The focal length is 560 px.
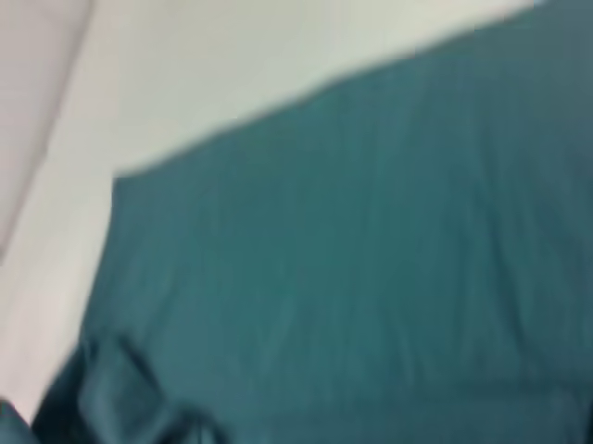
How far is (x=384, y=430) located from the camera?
299mm

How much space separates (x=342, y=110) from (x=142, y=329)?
256 millimetres

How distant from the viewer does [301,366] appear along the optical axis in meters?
0.354

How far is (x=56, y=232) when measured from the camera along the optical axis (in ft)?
2.334

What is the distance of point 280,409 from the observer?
353 millimetres

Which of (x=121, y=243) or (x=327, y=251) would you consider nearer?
(x=327, y=251)

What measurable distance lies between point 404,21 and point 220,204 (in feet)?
0.680

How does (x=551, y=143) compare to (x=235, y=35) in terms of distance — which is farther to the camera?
(x=235, y=35)

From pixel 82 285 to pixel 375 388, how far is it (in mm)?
408

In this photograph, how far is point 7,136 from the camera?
2.876 ft

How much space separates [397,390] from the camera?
0.303 m

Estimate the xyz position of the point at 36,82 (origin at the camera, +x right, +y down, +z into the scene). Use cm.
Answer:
(-42.7, -22.8, 91.1)

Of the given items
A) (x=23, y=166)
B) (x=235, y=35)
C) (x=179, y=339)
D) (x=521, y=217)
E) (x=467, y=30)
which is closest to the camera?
(x=521, y=217)

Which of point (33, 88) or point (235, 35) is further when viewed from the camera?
point (33, 88)

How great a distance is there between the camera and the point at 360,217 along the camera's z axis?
366 mm

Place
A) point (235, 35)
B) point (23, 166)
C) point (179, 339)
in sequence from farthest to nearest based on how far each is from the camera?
point (23, 166) > point (235, 35) > point (179, 339)

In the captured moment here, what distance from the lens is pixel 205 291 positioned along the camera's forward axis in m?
0.451

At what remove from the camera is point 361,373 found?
12.67 inches

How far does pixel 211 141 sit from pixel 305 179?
5.82 inches

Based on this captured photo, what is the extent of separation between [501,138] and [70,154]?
24.67 inches

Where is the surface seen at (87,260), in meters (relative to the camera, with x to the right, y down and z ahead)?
(-0.237, 0.040, 0.622)

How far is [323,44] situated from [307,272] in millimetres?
199

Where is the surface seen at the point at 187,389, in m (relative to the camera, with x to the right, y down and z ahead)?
(-0.086, 0.124, 0.422)
